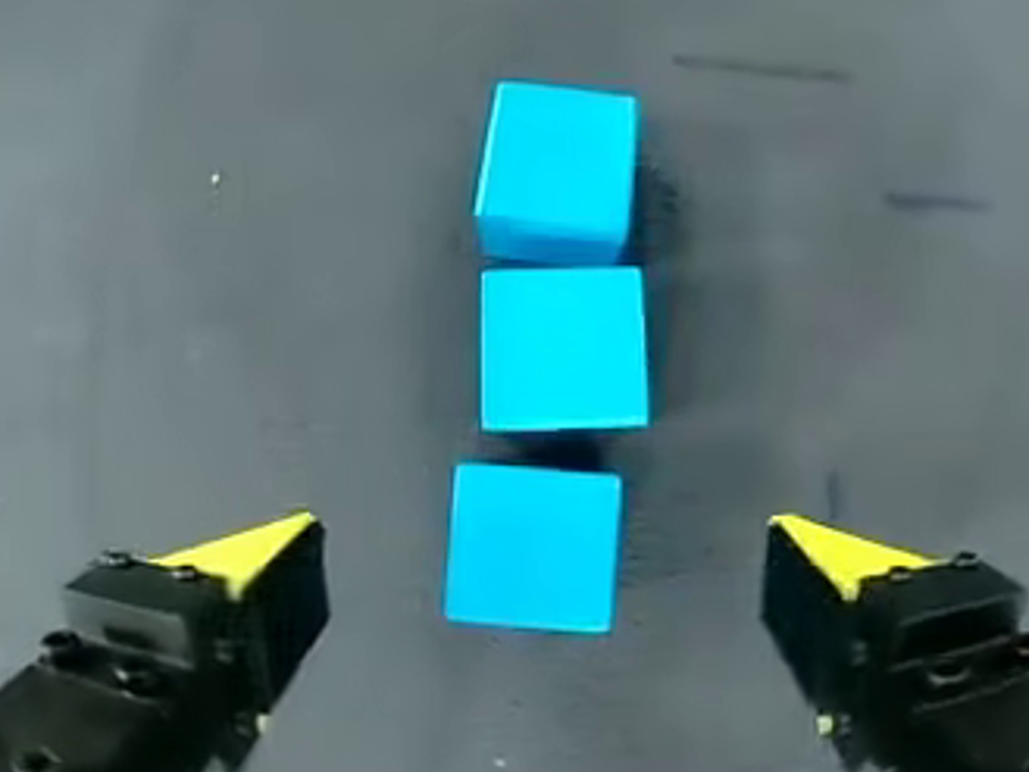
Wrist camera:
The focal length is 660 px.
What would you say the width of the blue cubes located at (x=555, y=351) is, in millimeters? I'd say 30 millimeters.
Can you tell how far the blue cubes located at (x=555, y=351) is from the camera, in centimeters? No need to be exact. The camera is 12 centimeters from the blue cubes located at (x=555, y=351).
